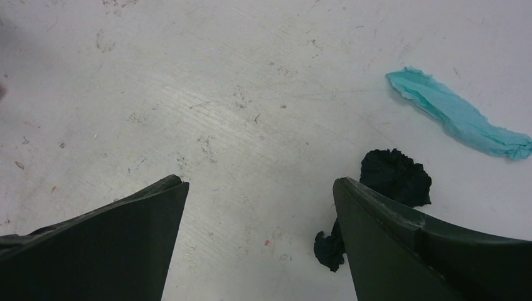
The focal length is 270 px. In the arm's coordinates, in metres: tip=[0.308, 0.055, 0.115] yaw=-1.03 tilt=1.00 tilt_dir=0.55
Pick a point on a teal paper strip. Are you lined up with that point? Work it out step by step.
Teal paper strip: pixel (458, 115)
Spot straight below the gripper: (261, 184)
Error right in the picture ≈ 0.182 m
Error up in the picture ≈ 0.063 m
Picture right, in the arm's axes = (cos(yaw), sin(yaw)) = (cos(-1.03), sin(-1.03)) = (0.515, -0.857)
Picture up, in the arm's axes = (-sin(yaw), cos(yaw)) = (0.857, 0.515)
Move = error right × picture right + error up × picture up = 0.182 × (0.515, -0.857) + 0.063 × (0.857, 0.515) = (0.148, -0.124) m
Target = tip + move = (0.308, 0.055) + (0.148, -0.124) = (0.456, -0.069) m
Length of the move = √(0.148² + (-0.124)²) = 0.193 m
Lined up (within 0.02 m)? 0.193 ≥ 0.02, so no
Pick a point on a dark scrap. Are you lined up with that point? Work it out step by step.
Dark scrap: pixel (395, 175)
Spot straight below the gripper: (261, 184)
Error right in the picture ≈ 0.121 m
Error up in the picture ≈ 0.008 m
Picture right, in the arm's axes = (cos(yaw), sin(yaw)) = (cos(-1.03), sin(-1.03)) = (0.515, -0.857)
Picture up, in the arm's axes = (-sin(yaw), cos(yaw)) = (0.857, 0.515)
Move = error right × picture right + error up × picture up = 0.121 × (0.515, -0.857) + 0.008 × (0.857, 0.515) = (0.069, -0.100) m
Target = tip + move = (0.308, 0.055) + (0.069, -0.100) = (0.377, -0.045) m
Length of the move = √(0.069² + (-0.100)²) = 0.121 m
Lined up (within 0.02 m)? 0.121 ≥ 0.02, so no
